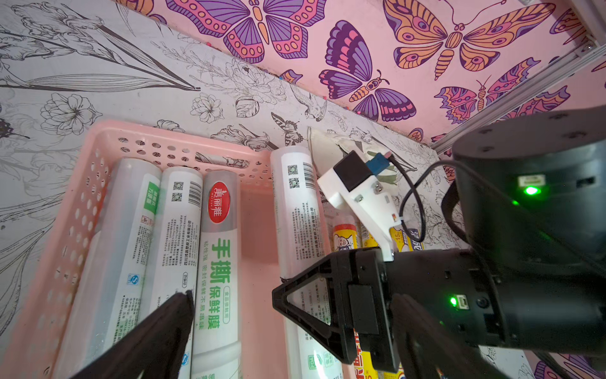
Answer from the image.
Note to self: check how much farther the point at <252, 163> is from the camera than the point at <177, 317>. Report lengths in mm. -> roughly 203 millimeters
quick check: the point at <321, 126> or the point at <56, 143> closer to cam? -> the point at <56, 143>
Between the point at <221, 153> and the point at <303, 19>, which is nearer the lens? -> the point at <221, 153>
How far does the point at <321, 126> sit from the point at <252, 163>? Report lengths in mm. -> roughly 275 millimeters
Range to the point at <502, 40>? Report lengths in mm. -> roughly 494 millimeters
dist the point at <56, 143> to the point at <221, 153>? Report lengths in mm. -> roughly 191 millimeters
